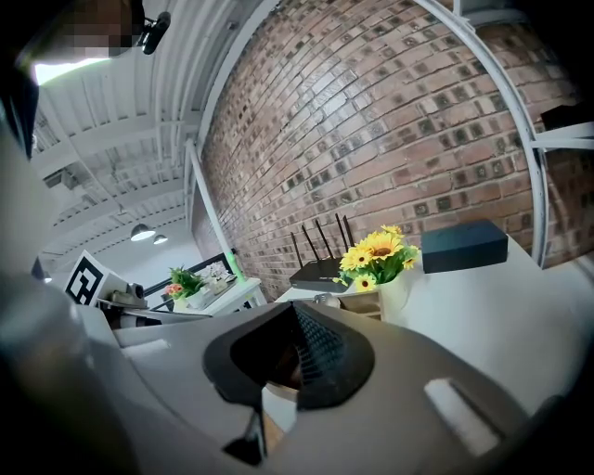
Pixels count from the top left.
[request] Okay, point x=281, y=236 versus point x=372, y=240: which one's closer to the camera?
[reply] point x=372, y=240
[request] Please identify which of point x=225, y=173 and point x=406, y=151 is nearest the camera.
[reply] point x=406, y=151
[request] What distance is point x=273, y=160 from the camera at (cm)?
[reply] 73.2 cm
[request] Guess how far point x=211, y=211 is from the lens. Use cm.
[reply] 139.7 cm
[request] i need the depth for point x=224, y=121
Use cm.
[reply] 93.0 cm
